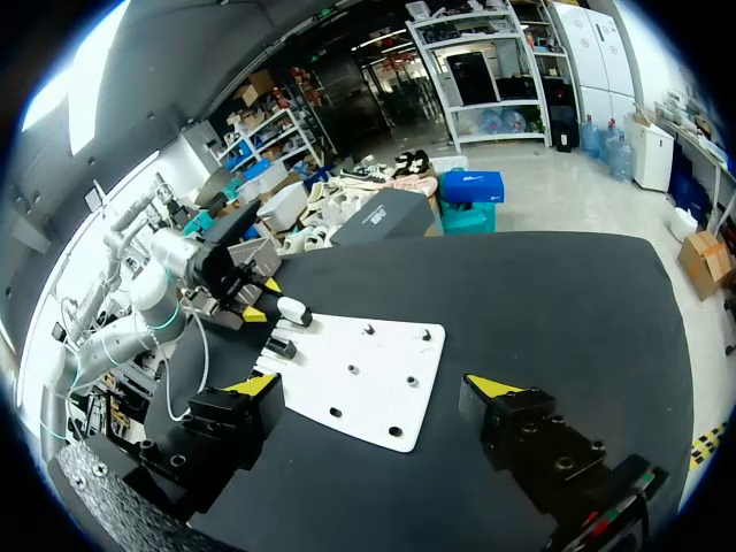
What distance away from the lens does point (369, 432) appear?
236 millimetres

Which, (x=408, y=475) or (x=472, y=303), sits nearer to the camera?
(x=408, y=475)

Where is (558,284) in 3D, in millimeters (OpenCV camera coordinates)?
(249, -6, 258)

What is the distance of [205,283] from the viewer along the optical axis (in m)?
0.348

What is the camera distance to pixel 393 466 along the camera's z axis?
0.206 m

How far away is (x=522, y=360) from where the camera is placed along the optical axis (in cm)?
22.4

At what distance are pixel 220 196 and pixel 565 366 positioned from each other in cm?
427.9

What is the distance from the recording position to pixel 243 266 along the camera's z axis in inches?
16.00

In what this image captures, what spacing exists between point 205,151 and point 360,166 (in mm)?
4619

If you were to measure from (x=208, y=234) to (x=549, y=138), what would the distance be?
3.563m

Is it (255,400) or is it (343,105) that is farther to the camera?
(343,105)

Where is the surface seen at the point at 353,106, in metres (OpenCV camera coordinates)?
(-0.365, -3.425, 3.603)

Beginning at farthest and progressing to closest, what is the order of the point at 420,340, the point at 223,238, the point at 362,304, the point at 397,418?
the point at 223,238, the point at 362,304, the point at 420,340, the point at 397,418

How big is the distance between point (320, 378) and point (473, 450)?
214 millimetres

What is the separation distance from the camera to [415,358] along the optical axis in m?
0.278

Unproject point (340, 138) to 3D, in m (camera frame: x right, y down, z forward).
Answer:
(-0.540, -2.532, 3.499)

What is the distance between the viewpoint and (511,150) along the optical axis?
2103 millimetres

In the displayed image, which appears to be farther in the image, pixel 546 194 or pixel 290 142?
pixel 290 142

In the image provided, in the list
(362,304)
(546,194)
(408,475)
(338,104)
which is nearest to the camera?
(408,475)

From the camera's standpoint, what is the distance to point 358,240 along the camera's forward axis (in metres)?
0.759

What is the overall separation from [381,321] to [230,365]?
332 millimetres

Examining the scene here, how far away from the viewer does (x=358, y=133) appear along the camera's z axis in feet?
13.236

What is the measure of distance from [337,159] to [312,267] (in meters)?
3.603
